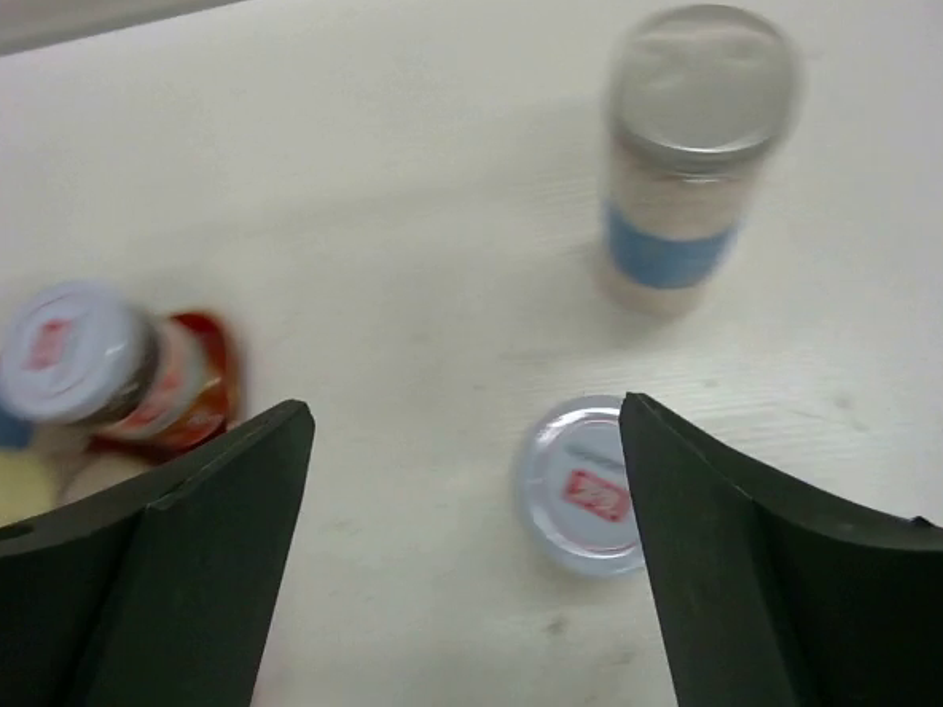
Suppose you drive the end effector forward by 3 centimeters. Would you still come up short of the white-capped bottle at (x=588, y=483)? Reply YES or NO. NO.
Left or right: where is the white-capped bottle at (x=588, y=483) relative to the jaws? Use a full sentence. To reach the white-capped bottle at (x=588, y=483), the hand has to go right.
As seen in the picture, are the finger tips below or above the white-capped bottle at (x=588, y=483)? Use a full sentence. In the picture, the finger tips are above the white-capped bottle at (x=588, y=483).
